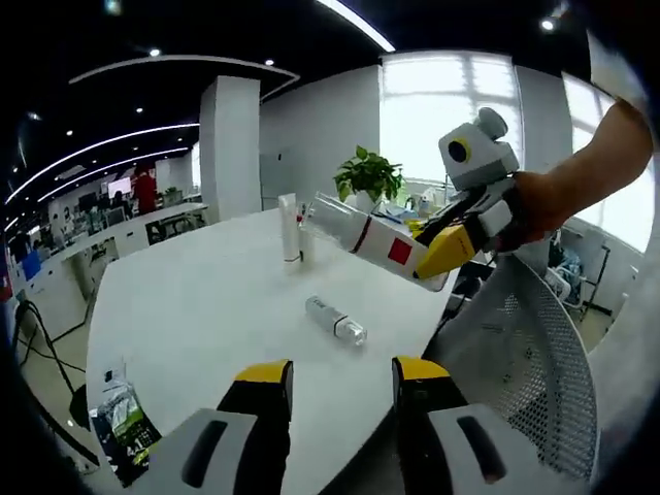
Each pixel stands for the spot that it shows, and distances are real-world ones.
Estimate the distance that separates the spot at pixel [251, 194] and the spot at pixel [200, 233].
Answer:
The segment joining the spot at pixel [251, 194] and the spot at pixel [200, 233] has a length of 221.6cm.
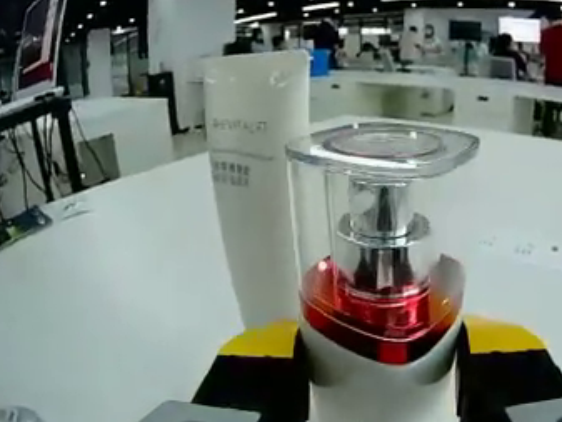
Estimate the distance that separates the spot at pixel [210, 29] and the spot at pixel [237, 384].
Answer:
The segment joining the spot at pixel [210, 29] and the spot at pixel [237, 384] has a length of 523.0cm.
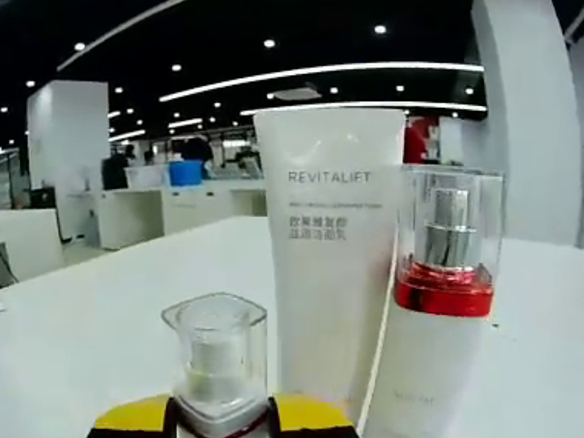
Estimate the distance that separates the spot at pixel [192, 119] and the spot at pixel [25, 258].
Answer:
The segment joining the spot at pixel [192, 119] and the spot at pixel [25, 258] has a length of 463.8cm.
